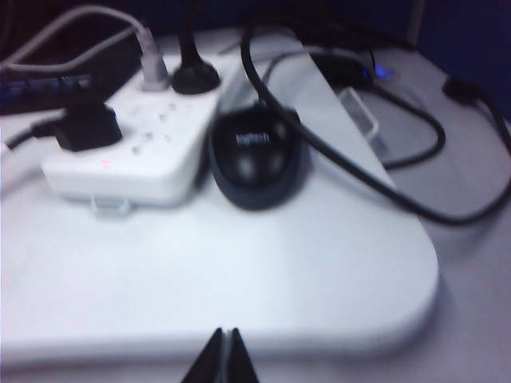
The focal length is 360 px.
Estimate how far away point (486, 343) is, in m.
0.188
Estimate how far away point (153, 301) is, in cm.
17.5
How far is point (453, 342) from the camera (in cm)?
18.7
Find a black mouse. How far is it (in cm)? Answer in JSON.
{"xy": [254, 149], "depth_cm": 21.0}
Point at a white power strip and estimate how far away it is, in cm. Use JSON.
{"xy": [149, 167], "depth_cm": 21.1}
